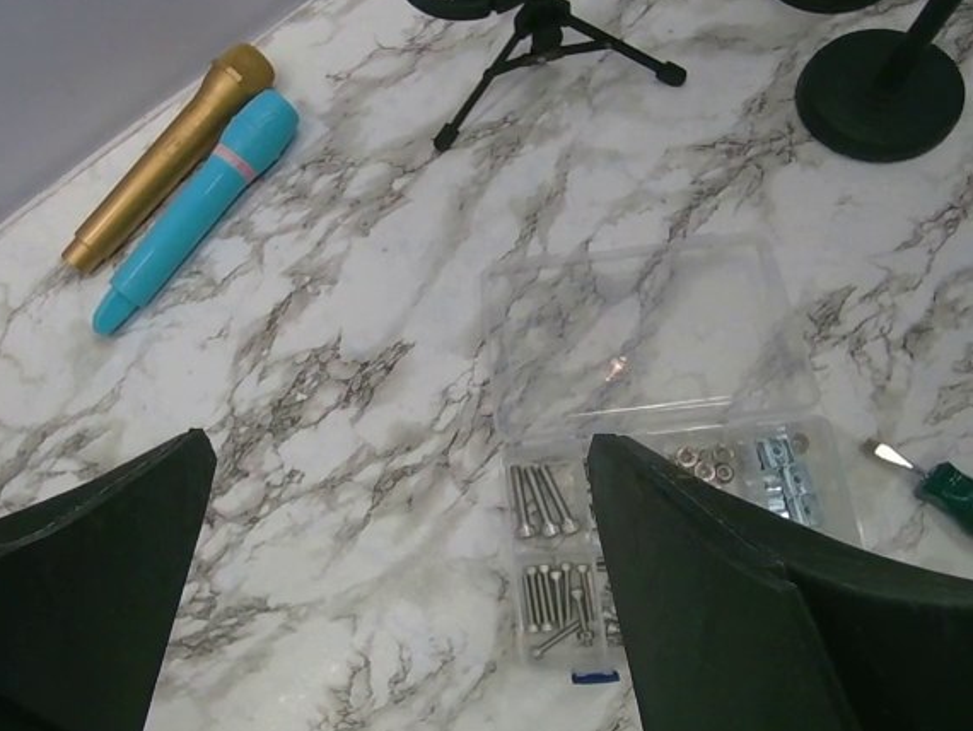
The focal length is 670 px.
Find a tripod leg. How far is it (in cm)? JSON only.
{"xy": [449, 130], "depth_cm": 52.8}
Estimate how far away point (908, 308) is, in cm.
44.7
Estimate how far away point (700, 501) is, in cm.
10.1
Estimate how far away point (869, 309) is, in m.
0.451
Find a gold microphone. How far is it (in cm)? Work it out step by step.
Pixel: (241, 74)
Edges: (69, 261), (261, 53)
Apparent size = sqrt((261 - 69)**2 + (261 - 53)**2) = 283 px
True size ~ 23.0 cm
Depth = focal length * true size / apparent size = 670 * 23.0 / 283 = 54.5 cm
